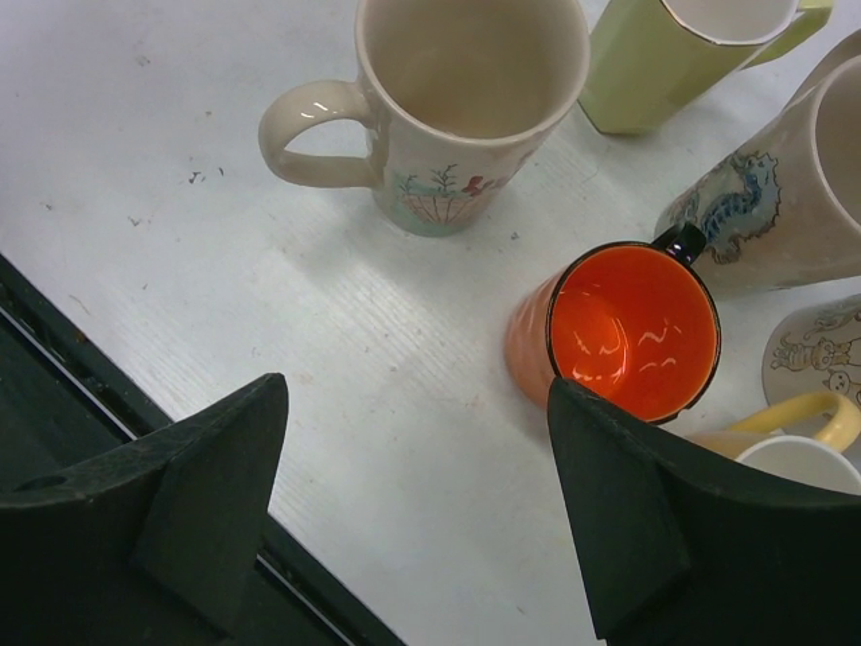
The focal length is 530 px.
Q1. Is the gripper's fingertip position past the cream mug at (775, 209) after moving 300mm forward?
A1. yes

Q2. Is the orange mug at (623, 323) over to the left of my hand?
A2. no

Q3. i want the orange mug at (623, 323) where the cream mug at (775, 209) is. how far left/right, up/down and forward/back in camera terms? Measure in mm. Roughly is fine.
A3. 38 right; 52 up; 84 back

